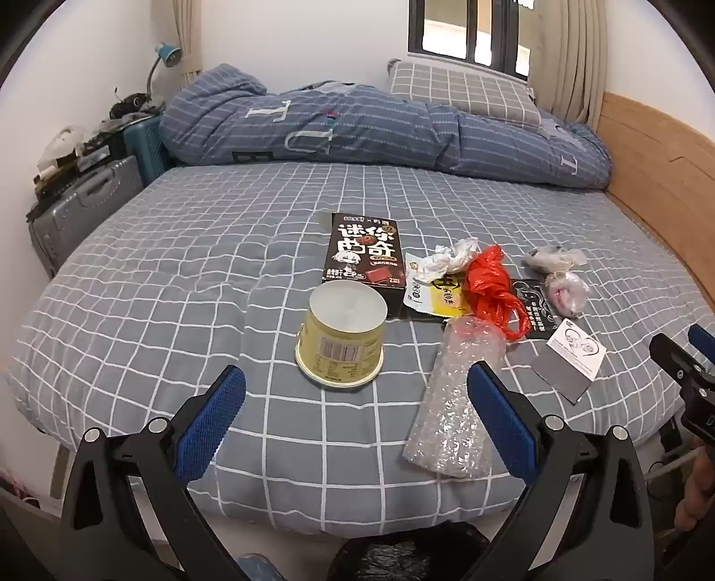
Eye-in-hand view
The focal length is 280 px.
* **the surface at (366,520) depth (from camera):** 16.8 centimetres
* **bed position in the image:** (178,277)
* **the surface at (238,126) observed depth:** 73.3 centimetres
